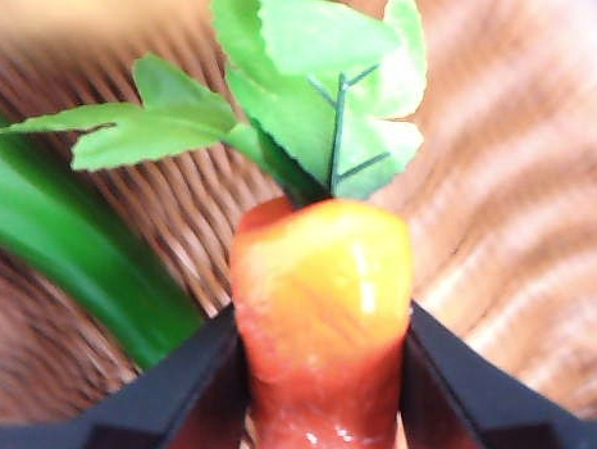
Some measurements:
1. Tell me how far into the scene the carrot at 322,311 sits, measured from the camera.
3.8 in
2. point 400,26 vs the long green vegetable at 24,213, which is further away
The long green vegetable at 24,213
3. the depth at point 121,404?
3.4 in
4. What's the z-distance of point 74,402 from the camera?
7.0 in
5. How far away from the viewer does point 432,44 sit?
6.4 in
